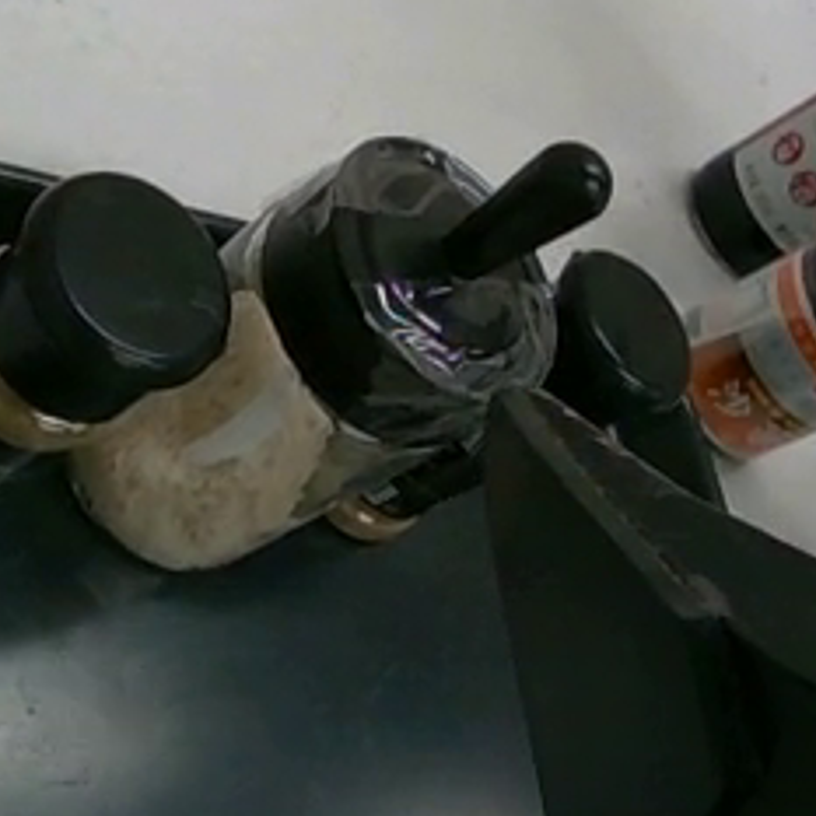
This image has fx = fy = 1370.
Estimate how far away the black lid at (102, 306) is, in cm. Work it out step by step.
Actual span ~ 3.8 cm
Edges: (48, 192), (145, 394)
Span in the image = sqrt((145 - 48)**2 + (394 - 192)**2) = 224 px
Distance from the camera = focal length * actual span / span in the image = 1370 * 3.8 / 224 = 23.2 cm
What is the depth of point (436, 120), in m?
0.50
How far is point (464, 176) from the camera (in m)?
0.30
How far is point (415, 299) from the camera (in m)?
0.27
